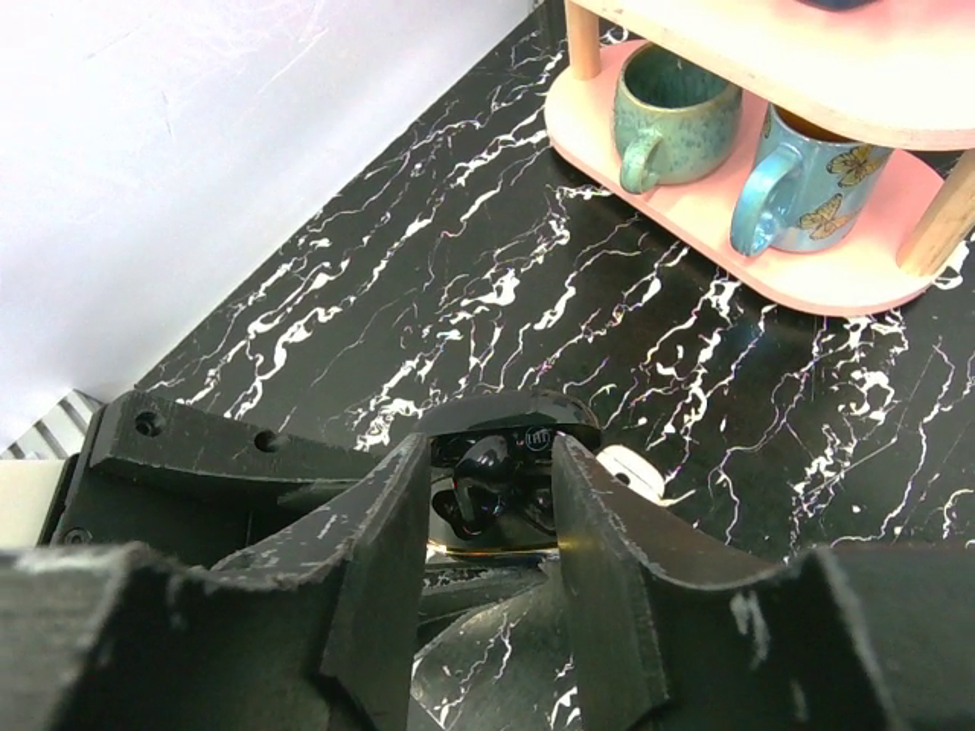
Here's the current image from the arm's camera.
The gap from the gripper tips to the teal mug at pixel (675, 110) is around 39.2 cm.
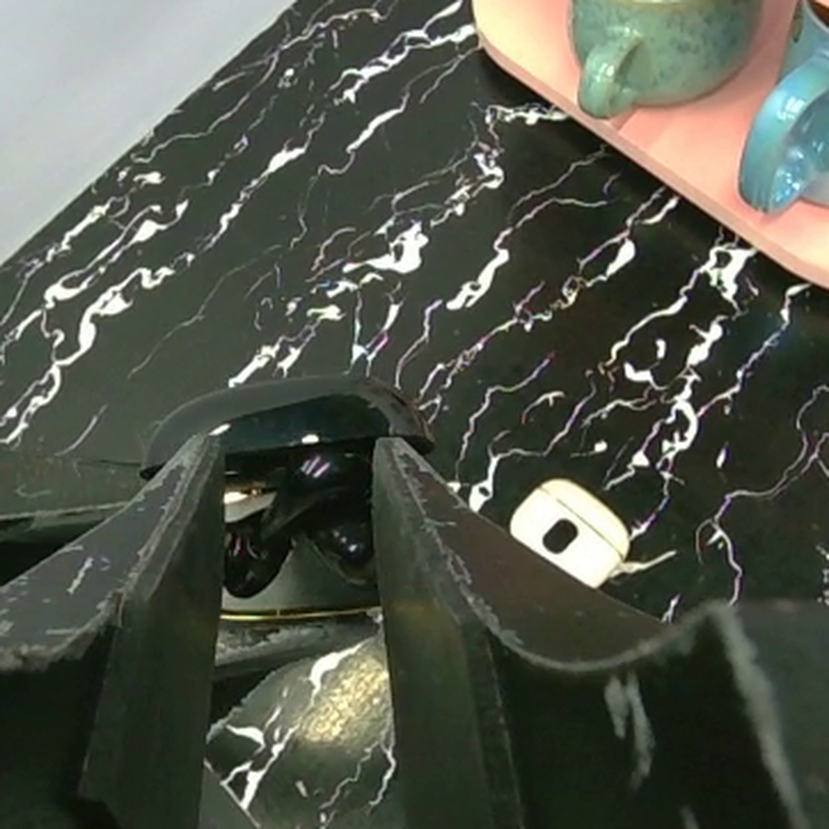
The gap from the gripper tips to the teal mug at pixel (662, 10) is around 41.8 cm.
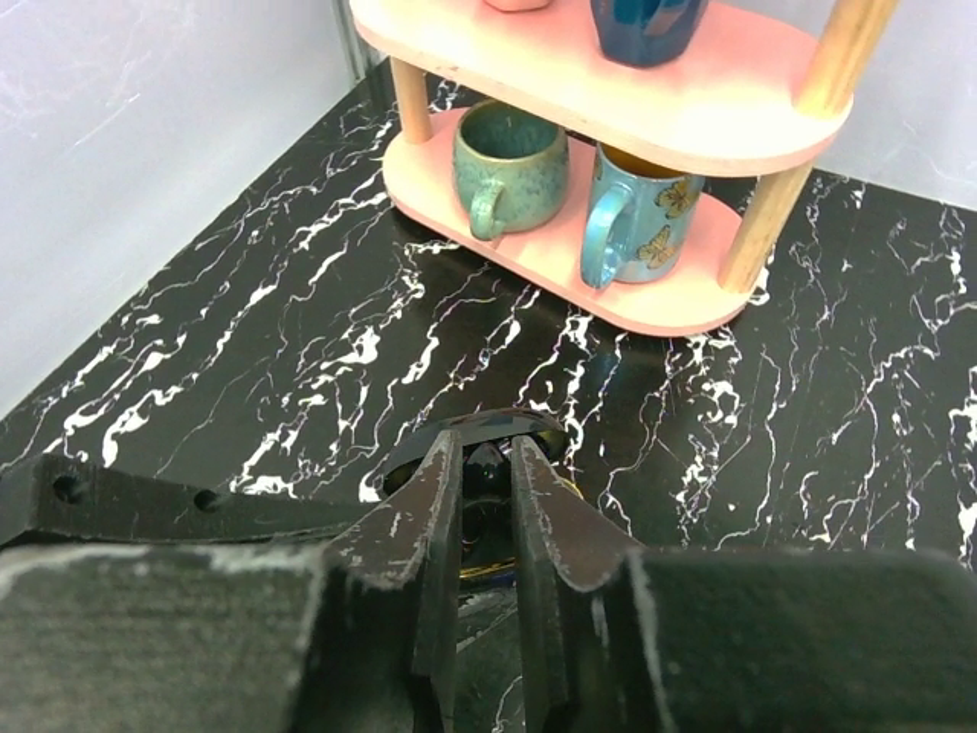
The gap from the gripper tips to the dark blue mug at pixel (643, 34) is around 33.8 cm.
